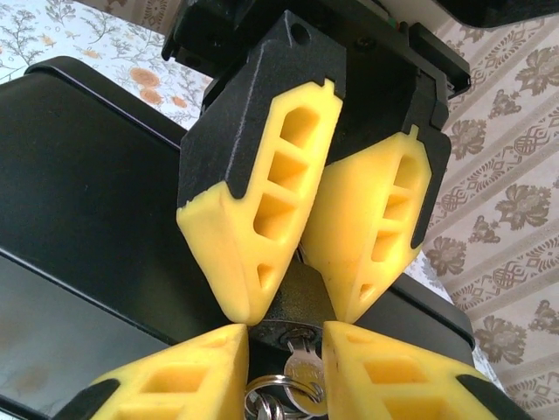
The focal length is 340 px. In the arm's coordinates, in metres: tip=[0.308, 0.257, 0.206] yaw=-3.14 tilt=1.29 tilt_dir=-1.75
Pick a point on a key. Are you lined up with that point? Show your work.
Key: at (303, 360)
Where the gripper would land if lowered vertically: (280, 344)
Gap right in the image ≈ 0.006 m
Gap up in the image ≈ -0.004 m
Image right, in the arm's axes = (cos(yaw), sin(yaw)) = (cos(-3.14), sin(-3.14)) = (-1.000, -0.002)
Image up, in the arm's axes = (-sin(yaw), cos(yaw)) = (0.002, -1.000)
Move = gap right * image right + gap up * image up = 0.006 * (-1.000, -0.002) + (-0.004) * (0.002, -1.000) = (-0.006, 0.004) m
Target = tip + move = (0.308, 0.257) + (-0.006, 0.004) = (0.302, 0.261) m
Distance to move = sqrt((-0.006)^2 + 0.004^2) = 0.007 m
Lined up (within 0.02 m)? 0.007 < 0.02, so yes
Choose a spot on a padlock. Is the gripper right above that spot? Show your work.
Padlock: at (293, 308)
Where the gripper would land if lowered vertically: (280, 344)
Gap right in the image ≈ -0.001 m
Gap up in the image ≈ 0.007 m
Image right, in the arm's axes = (cos(yaw), sin(yaw)) = (cos(-3.14), sin(-3.14)) = (-1.000, -0.002)
Image up, in the arm's axes = (-sin(yaw), cos(yaw)) = (0.002, -1.000)
Move = gap right * image right + gap up * image up = -0.001 * (-1.000, -0.002) + 0.007 * (0.002, -1.000) = (0.001, -0.007) m
Target = tip + move = (0.308, 0.257) + (0.001, -0.007) = (0.309, 0.250) m
Distance to move = sqrt(0.001^2 + (-0.007)^2) = 0.007 m
Lined up (within 0.02 m)? 0.007 < 0.02, so yes
